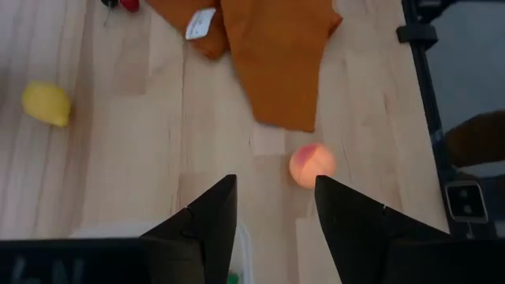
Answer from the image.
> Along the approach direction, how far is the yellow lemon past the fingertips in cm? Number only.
19.2
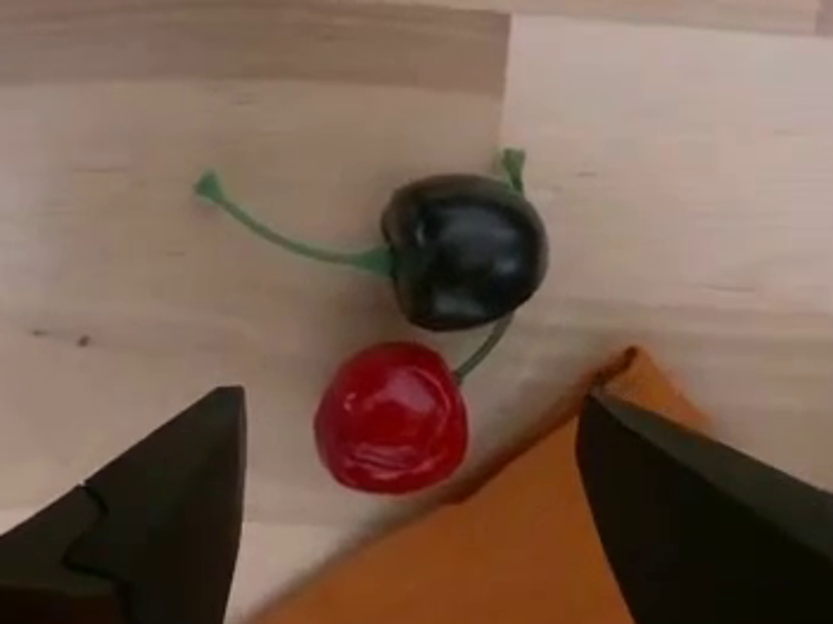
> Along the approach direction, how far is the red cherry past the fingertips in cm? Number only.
1.1
